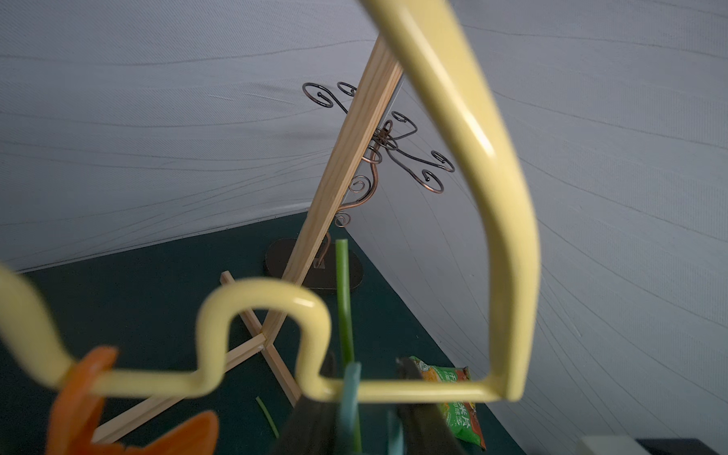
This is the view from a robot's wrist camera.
[INFO] point (161, 311) depth: 415 millimetres
[INFO] point (676, 52) to point (280, 91) straight line: 540 millimetres
[INFO] point (676, 52) depth estimate: 323 millimetres
[INFO] measured depth of point (134, 126): 357 millimetres
[INFO] distance camera to point (280, 91): 447 millimetres
[INFO] camera depth of point (55, 82): 285 millimetres
[INFO] point (163, 177) depth estimate: 430 millimetres
[INFO] point (128, 229) depth from viewpoint: 448 millimetres
